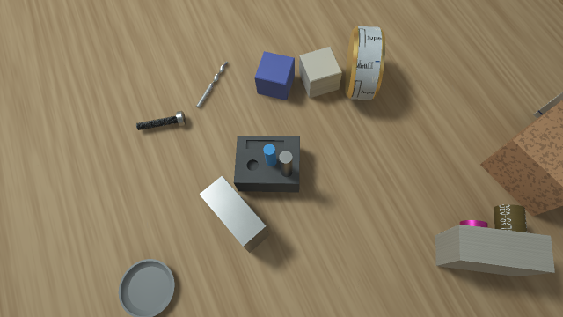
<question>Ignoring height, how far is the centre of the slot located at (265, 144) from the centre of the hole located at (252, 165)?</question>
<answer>about 0.03 metres</answer>
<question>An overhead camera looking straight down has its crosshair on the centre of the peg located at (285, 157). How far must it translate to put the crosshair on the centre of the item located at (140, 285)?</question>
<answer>about 0.19 metres</answer>
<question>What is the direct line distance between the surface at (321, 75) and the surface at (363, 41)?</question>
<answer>about 0.06 metres</answer>
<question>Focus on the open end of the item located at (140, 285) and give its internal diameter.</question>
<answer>about 0.06 metres</answer>
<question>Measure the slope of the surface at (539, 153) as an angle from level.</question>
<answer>about 0 deg</answer>
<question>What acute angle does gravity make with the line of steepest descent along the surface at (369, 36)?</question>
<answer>about 80 deg</answer>
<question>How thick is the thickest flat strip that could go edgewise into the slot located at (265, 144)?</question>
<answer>about 0.01 metres</answer>
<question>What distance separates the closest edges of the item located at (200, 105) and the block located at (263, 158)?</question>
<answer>about 0.08 metres</answer>
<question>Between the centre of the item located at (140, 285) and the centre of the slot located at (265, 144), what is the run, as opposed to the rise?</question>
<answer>about 0.20 metres</answer>
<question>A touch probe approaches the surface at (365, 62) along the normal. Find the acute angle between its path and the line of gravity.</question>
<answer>about 34 deg</answer>
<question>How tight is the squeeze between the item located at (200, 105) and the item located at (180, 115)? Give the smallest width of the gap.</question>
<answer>about 0.02 metres</answer>
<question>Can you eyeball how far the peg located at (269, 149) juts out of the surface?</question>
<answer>about 0.04 metres</answer>
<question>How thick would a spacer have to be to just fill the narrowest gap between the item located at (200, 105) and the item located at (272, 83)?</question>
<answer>about 0.05 metres</answer>
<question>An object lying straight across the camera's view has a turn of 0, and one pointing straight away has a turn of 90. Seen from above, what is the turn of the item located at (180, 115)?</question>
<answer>about 11 deg</answer>
